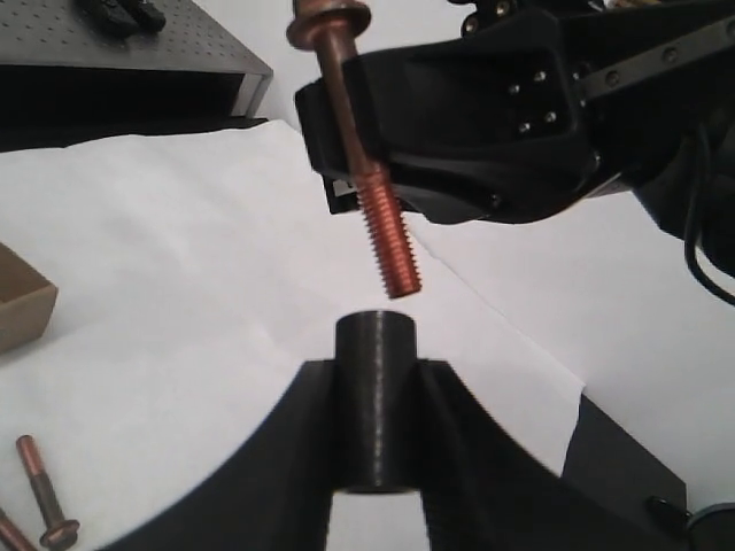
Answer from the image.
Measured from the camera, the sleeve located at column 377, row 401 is 10 cm away.
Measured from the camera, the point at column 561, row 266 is 71 cm away.
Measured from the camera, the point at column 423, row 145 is 13 cm away.
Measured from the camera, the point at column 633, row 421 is 71 cm away.
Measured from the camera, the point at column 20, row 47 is 53 cm away.
